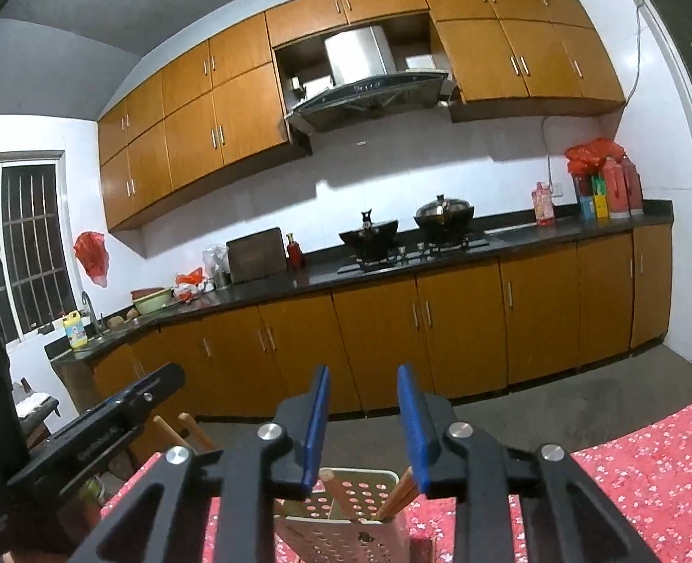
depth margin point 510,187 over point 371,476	1.4 meters
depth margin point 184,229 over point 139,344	0.6 meters
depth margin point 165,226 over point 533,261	1.0 meters
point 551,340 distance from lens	1.2 meters
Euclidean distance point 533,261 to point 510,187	0.7 meters
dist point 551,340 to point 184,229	2.5 meters
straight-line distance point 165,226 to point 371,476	2.5 meters
